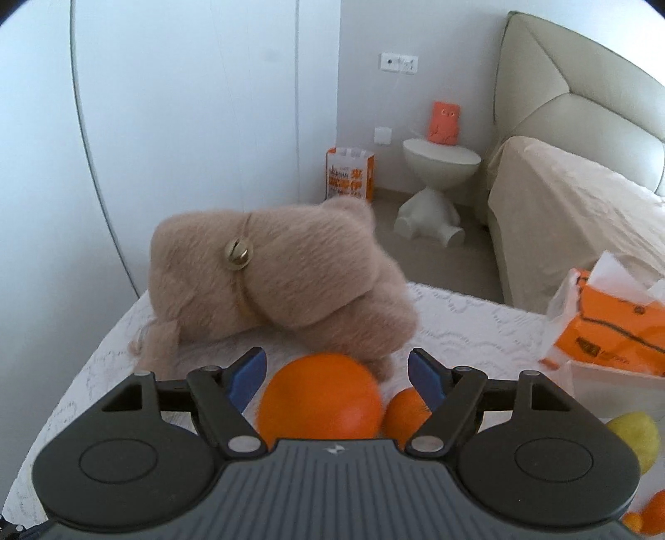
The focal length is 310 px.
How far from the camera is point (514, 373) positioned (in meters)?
0.228

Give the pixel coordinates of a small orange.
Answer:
[405,411]

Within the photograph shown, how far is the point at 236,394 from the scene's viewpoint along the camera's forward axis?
93 mm

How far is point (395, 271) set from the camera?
220mm

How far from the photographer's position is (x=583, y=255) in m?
0.437

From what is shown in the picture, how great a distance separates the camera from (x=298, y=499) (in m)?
0.042

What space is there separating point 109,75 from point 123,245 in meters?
0.303

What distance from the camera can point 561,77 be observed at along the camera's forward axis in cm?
77.9

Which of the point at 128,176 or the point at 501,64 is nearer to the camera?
the point at 128,176

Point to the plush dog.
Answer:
(283, 283)

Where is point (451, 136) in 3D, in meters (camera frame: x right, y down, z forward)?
(0.524, -0.636, 1.217)

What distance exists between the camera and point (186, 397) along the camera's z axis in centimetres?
7.5

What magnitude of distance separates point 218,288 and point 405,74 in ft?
4.580

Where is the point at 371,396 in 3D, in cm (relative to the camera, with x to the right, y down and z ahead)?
(2.1, 6.6, 16.5)

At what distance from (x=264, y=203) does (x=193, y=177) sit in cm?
36.2

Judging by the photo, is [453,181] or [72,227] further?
[453,181]

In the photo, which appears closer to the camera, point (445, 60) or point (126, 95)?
point (126, 95)

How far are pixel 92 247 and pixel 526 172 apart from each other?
1.086 metres

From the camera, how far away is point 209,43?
486 mm
